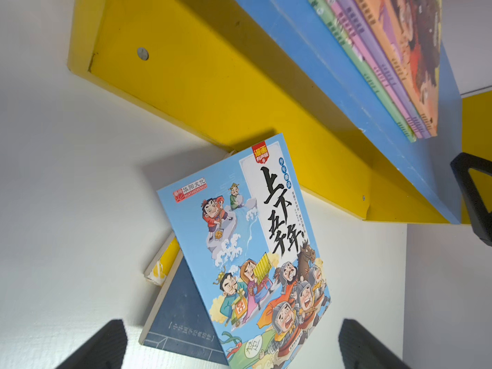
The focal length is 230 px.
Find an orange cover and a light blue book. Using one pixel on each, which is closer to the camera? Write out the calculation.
Orange cover: pixel (404, 22), depth ≈ 14.8 cm
Light blue book: pixel (235, 209), depth ≈ 22.9 cm
Comparison: 14.8 < 22.9
Closer: orange cover
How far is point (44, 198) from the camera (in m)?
0.16
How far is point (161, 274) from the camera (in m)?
0.20
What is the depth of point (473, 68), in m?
0.55
